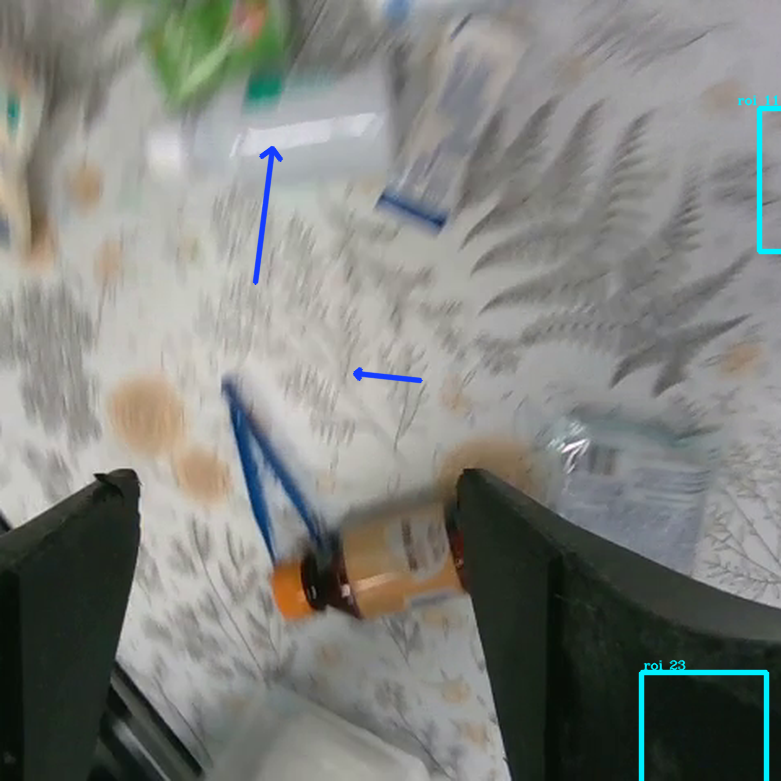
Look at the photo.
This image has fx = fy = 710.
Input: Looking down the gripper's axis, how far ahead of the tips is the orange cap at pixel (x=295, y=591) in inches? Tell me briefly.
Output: 2.4 inches or so.
